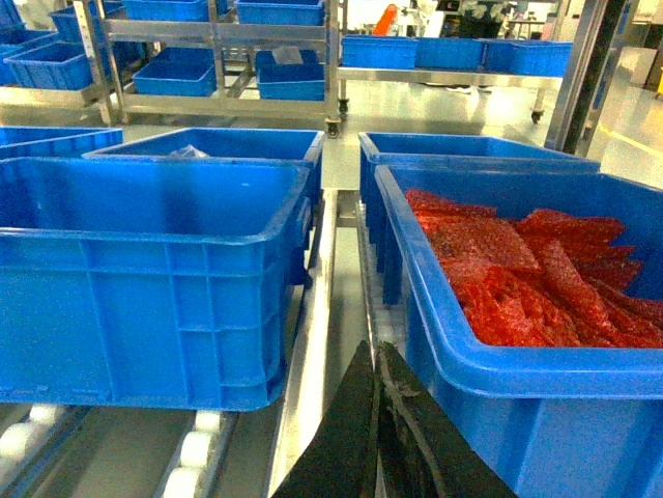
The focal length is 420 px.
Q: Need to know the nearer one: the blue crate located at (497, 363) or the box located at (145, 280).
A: The nearer one is the blue crate.
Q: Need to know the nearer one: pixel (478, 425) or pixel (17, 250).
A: The nearer one is pixel (478, 425).
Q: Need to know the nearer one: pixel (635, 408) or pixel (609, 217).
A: The nearer one is pixel (635, 408).
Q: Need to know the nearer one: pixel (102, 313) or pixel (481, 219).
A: The nearer one is pixel (102, 313).
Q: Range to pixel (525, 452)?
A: 19.7 cm from the camera.
